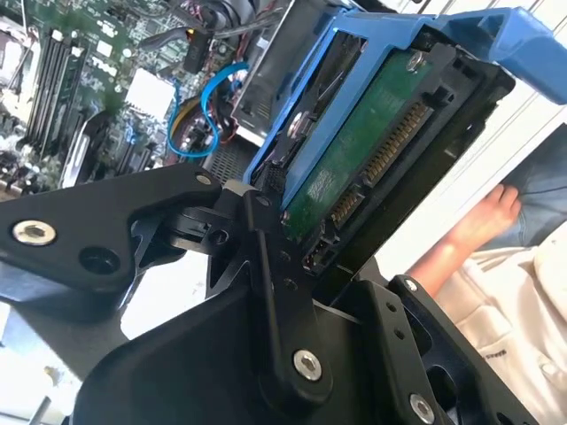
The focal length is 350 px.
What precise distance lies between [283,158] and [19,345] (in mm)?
114

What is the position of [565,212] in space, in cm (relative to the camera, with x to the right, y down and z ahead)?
(57.7, 0.0, 70.7)

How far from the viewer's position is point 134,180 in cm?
9.3

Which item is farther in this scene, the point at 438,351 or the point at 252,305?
the point at 438,351

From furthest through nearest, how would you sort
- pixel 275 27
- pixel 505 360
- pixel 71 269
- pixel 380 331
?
pixel 505 360, pixel 275 27, pixel 380 331, pixel 71 269

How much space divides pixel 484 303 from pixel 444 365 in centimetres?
63.3

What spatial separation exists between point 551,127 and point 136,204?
53.6cm

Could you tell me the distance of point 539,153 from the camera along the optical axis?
675 mm

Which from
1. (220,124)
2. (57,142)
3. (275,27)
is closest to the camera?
(275,27)

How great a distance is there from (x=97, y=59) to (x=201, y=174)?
0.35 m

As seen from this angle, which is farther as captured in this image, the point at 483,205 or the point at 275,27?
the point at 483,205

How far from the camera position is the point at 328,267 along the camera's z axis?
0.11m

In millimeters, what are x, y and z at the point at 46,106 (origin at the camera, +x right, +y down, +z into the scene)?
(-264, -118, 387)

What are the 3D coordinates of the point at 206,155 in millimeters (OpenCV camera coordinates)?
(-73, -55, 339)

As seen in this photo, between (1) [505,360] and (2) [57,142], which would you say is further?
(1) [505,360]

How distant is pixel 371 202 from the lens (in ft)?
0.32

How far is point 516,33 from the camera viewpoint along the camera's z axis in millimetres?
72

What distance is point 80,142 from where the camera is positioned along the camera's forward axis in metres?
0.35

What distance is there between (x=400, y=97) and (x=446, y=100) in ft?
0.04

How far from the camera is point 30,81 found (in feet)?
1.25

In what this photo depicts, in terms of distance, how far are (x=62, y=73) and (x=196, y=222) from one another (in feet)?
1.19

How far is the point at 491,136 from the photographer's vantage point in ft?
1.48

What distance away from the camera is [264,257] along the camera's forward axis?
0.287 feet
